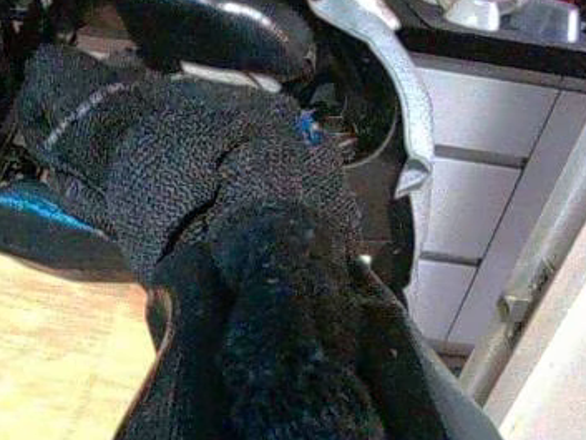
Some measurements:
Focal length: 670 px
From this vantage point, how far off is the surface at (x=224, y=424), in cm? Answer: 6.1 cm.
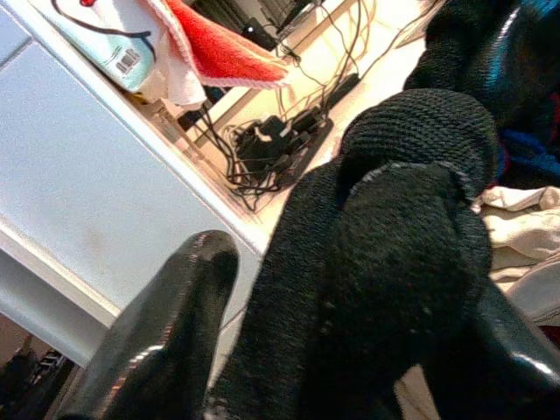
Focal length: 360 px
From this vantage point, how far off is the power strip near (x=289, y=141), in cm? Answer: 79.8 cm.
